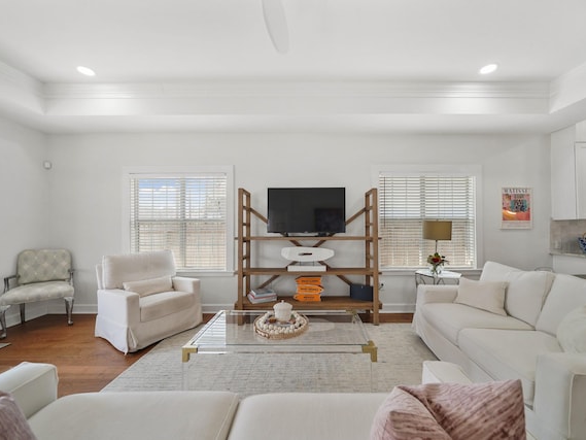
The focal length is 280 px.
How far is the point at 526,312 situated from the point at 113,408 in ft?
8.87

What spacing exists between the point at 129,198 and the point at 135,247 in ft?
2.22

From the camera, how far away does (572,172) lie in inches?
133

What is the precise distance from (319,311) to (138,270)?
215 cm

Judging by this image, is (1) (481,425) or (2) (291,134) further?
(2) (291,134)

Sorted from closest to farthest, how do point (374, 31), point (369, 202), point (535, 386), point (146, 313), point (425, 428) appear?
point (425, 428) < point (535, 386) < point (374, 31) < point (146, 313) < point (369, 202)

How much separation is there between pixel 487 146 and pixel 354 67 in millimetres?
2281

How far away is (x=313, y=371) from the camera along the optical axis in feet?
7.39

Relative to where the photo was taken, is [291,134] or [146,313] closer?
[146,313]

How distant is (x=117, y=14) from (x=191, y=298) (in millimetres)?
2637

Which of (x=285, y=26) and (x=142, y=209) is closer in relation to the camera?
(x=285, y=26)

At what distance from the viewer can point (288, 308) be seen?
2210 mm

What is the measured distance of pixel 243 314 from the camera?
2554 mm

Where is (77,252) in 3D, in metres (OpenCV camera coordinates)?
(-2.87, 0.44, 3.85)

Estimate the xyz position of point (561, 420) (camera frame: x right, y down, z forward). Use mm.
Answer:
(1154, 860, 1148)

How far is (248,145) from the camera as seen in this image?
3785mm

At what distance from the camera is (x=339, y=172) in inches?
148

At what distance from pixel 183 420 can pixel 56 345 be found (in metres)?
2.65

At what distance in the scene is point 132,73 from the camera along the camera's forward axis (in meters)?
2.94

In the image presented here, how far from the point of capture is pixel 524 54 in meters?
2.47

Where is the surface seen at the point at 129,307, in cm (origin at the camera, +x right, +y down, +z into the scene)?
(-152, 81, 266)

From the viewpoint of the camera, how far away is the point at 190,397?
3.99 feet

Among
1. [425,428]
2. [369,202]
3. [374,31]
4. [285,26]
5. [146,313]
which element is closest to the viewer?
[425,428]
